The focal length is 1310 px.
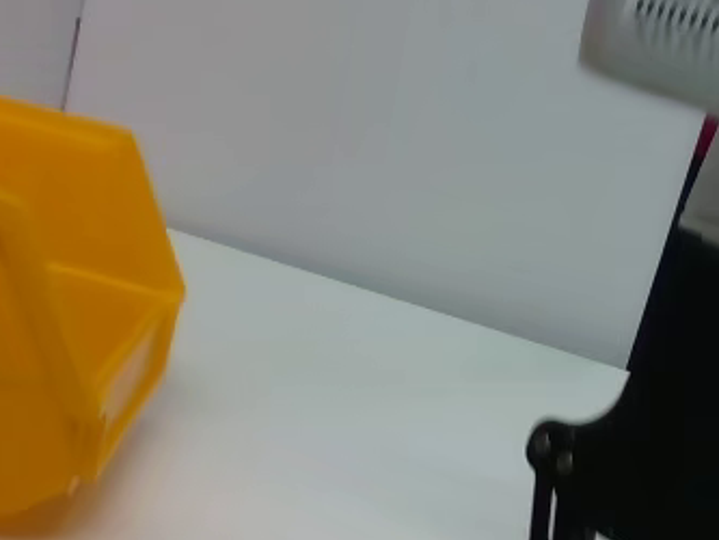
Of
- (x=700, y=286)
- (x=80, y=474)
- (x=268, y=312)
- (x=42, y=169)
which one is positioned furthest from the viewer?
(x=268, y=312)

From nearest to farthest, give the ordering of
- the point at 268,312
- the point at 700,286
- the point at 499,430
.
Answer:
1. the point at 700,286
2. the point at 499,430
3. the point at 268,312

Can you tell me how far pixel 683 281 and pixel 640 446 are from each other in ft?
0.16

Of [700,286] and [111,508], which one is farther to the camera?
[111,508]

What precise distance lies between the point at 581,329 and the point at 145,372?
1.317 ft

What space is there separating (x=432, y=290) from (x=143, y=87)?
0.766ft

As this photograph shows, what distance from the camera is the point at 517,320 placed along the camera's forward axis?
2.801 ft

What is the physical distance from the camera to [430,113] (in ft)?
2.75

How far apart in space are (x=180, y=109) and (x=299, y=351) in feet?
0.82

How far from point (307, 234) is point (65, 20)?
209 mm

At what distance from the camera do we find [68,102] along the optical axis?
2.906 feet

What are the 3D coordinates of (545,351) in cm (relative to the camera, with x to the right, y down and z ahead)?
(11.2, 4.9, 79.1)

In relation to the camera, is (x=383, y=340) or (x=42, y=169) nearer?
(x=42, y=169)

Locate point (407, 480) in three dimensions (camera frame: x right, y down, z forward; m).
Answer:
(0.021, 0.091, 0.567)

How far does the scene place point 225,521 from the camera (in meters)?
0.49

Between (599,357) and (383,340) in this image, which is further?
(599,357)

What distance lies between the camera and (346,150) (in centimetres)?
85.4

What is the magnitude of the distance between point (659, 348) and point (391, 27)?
19.43 inches

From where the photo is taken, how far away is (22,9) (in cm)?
86.2

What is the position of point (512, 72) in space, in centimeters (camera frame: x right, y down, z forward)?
(9.6, -12.4, 82.0)

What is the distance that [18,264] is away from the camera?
0.40 m

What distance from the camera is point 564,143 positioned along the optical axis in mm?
823

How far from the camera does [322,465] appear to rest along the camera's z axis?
1.842ft
